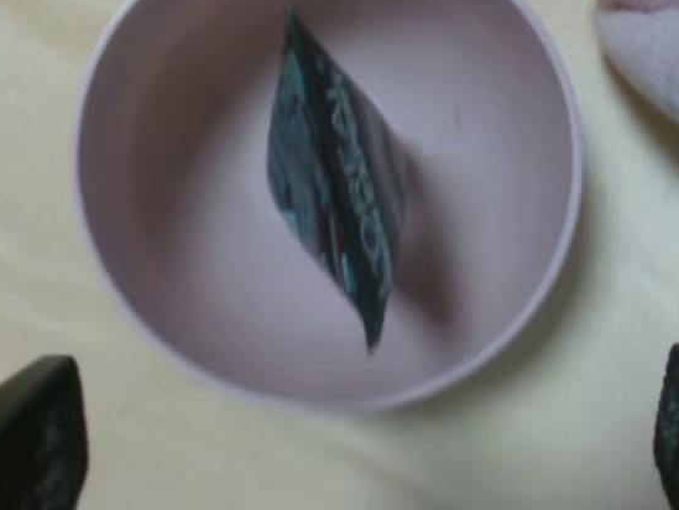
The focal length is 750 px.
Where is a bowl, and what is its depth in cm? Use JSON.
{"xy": [199, 256], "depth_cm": 27.1}
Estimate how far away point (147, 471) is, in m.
0.299
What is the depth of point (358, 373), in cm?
24.6
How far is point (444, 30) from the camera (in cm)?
25.2
